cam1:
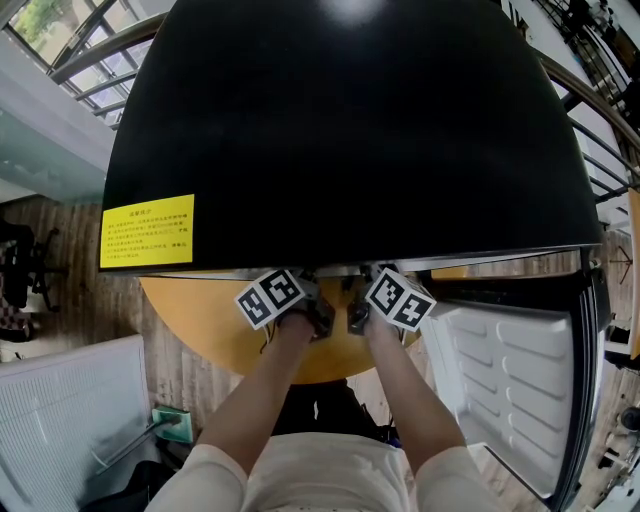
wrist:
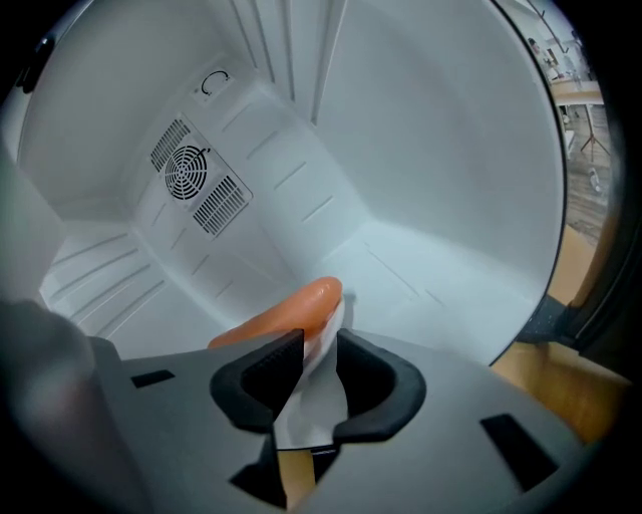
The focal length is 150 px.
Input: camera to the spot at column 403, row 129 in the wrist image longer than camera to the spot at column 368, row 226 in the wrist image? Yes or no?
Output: no
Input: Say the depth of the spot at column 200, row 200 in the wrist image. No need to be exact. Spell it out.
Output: one hundred eighty-seven millimetres
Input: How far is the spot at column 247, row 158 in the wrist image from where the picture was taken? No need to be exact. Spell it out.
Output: one hundred seventy-six millimetres
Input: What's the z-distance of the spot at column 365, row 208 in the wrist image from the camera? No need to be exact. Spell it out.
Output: two hundred nine millimetres
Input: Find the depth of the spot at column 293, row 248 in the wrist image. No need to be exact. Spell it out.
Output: two hundred thirty-one millimetres
